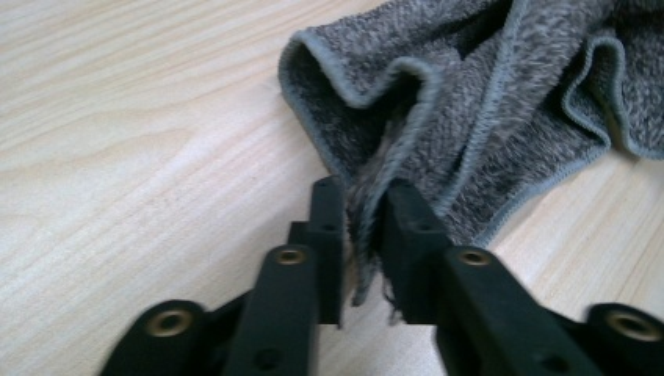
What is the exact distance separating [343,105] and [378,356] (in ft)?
0.29

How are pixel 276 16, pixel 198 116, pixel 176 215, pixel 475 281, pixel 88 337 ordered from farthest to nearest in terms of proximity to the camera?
pixel 276 16 > pixel 198 116 > pixel 176 215 > pixel 88 337 > pixel 475 281

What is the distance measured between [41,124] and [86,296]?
71 mm

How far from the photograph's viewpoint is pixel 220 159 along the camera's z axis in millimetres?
133

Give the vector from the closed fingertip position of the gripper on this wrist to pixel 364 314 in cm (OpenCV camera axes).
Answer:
(0.1, 3.6, 0.0)

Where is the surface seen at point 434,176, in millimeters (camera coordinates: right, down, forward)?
(33, -4, 109)

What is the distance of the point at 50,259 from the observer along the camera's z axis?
0.11 metres

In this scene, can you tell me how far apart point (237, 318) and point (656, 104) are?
211 mm

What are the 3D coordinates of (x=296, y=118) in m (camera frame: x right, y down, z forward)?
(-0.015, -0.030, 0.147)

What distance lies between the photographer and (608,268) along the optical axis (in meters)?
0.14

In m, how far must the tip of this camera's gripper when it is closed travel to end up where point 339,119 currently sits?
0.04

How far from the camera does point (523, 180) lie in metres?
0.14

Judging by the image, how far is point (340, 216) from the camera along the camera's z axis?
81 mm

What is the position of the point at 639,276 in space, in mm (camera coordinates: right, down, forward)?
(127, 37, 139)

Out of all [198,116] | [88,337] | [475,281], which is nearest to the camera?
[475,281]

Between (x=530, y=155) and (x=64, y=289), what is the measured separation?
178mm

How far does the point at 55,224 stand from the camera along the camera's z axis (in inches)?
4.39

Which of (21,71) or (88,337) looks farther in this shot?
(21,71)

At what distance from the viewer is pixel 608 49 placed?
0.476 ft

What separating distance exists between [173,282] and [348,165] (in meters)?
0.07

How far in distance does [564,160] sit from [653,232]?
0.05 m

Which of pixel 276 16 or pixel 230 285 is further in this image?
pixel 276 16

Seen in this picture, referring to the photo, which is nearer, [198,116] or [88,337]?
[88,337]

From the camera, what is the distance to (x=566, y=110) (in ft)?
0.53

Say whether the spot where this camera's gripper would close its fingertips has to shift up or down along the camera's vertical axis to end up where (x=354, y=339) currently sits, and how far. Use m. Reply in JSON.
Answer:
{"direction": "down", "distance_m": 0.043}

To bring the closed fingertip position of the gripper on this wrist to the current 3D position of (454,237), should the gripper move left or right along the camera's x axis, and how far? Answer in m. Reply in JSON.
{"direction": "right", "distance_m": 0.031}

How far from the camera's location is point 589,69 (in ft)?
0.53
